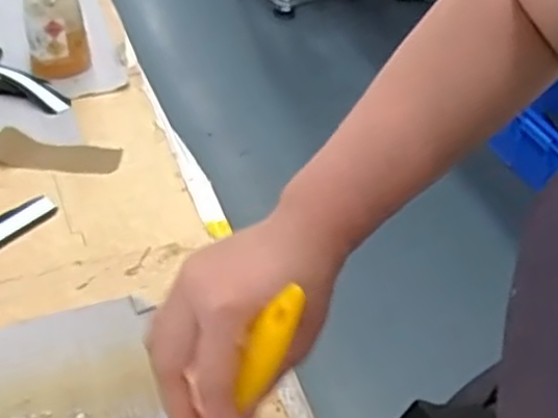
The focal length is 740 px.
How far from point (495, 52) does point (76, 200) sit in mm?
410

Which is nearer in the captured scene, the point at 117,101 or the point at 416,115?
the point at 416,115

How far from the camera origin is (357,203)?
0.40m

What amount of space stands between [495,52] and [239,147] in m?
1.64

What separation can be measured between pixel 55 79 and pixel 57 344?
359 mm

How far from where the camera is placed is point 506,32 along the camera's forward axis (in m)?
0.39

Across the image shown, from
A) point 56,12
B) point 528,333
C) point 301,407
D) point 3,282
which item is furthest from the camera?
point 56,12

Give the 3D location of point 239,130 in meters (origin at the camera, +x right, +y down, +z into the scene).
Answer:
(-0.120, -0.241, 2.273)

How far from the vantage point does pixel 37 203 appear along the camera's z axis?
0.65m

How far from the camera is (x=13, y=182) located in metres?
0.68

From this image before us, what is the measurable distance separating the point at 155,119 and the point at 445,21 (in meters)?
0.43

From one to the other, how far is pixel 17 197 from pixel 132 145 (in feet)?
0.41

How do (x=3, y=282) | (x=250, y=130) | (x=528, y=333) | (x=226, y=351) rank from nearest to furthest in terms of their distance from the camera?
(x=528, y=333) → (x=226, y=351) → (x=3, y=282) → (x=250, y=130)

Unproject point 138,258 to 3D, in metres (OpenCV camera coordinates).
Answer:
(-0.116, 0.041, 0.615)

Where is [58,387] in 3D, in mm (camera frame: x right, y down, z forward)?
(-153, 124, 520)

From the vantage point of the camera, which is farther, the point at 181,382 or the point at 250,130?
the point at 250,130

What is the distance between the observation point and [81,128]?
74.5 cm

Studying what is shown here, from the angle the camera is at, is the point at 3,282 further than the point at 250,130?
No

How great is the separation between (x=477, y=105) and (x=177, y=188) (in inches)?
14.03

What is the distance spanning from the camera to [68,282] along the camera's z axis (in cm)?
59.6

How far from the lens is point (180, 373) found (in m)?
0.38

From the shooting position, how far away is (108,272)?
0.60 metres

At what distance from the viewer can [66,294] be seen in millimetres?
588
